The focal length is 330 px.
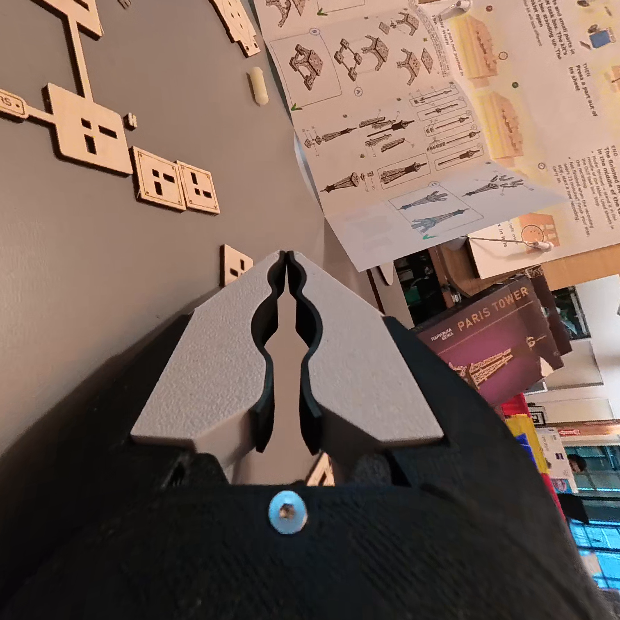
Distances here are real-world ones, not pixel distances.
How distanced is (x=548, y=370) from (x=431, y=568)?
0.344m

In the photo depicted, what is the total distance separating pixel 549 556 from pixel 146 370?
0.080 meters

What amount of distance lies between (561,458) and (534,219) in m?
2.240

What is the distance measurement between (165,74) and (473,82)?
31.8 cm

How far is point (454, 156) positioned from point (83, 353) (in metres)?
0.330

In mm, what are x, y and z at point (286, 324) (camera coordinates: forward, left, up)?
(197, 15, -8)

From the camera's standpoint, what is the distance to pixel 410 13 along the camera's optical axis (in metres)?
0.305

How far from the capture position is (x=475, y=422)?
0.072m

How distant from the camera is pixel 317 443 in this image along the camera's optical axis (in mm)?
79

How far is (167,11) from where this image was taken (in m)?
0.161

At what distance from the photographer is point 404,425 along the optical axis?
0.070m

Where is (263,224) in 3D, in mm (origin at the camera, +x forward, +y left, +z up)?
(200, 30, 54)

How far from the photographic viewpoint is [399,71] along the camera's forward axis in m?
0.299

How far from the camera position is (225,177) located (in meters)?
0.176

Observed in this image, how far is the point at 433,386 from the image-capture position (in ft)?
0.257

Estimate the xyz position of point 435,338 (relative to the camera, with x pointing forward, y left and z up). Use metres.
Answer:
(0.290, -0.103, -0.022)

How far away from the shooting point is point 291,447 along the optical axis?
174 millimetres

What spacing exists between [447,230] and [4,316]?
0.865ft
